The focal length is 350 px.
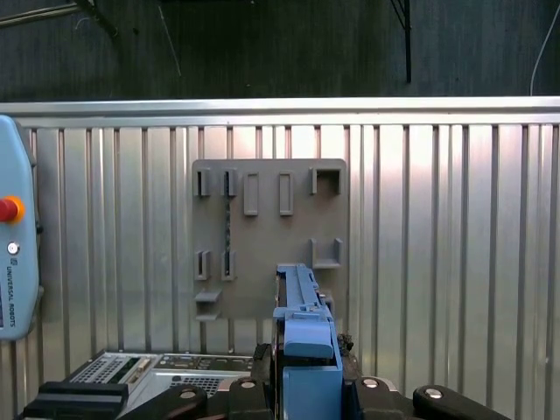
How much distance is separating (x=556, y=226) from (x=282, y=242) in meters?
0.370

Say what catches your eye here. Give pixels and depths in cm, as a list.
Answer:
- fixture plate (262, 255): 46.6 cm

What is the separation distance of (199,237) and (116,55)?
1.158 meters

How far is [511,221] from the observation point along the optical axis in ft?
1.515

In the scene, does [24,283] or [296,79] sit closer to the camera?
[24,283]

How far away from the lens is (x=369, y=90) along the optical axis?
1.260 meters

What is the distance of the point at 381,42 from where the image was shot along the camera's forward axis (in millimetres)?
1253

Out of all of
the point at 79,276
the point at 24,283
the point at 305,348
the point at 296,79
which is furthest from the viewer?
the point at 296,79

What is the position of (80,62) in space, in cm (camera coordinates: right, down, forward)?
(-75.8, -57.6, 130.2)

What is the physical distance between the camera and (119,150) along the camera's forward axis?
0.476 meters

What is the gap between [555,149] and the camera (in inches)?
17.97

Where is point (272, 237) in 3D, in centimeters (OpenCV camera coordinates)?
(-1.0, 3.1, 46.4)

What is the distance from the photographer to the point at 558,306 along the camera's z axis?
18.32 inches

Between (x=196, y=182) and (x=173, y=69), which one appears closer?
(x=196, y=182)

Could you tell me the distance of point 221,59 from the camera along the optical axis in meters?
1.281

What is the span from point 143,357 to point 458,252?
44.8cm

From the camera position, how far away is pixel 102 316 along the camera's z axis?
0.486 m

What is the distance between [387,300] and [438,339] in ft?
0.297
